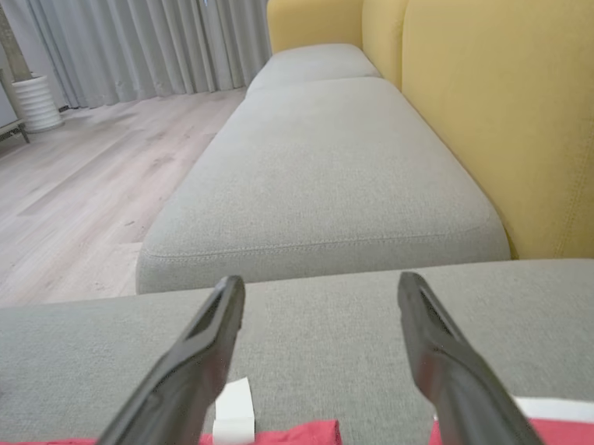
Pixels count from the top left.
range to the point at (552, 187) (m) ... 0.47
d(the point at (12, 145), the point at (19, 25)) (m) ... 1.14
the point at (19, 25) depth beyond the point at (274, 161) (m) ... 2.44
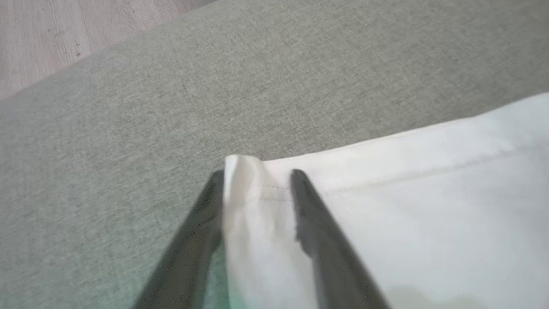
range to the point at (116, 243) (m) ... 0.09
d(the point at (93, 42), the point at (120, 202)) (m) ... 0.65
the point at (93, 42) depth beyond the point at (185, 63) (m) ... 0.43
